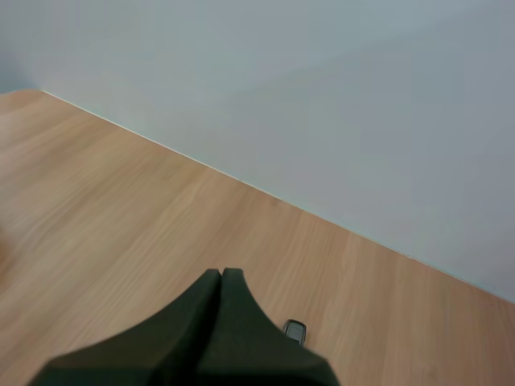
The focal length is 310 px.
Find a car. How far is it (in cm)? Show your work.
Location: (295, 330)
Endpoints: (285, 323), (305, 336)
Span in pixels = √((305 - 285)² + (336 - 323)²) = 24 px
Real span ≈ 2.6 cm
Distance = focal length × real span / span in pixels = 310 × 2.6 / 24 = 33.6 cm
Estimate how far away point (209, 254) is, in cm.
43.0
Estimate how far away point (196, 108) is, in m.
0.48
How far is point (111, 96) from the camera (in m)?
0.54
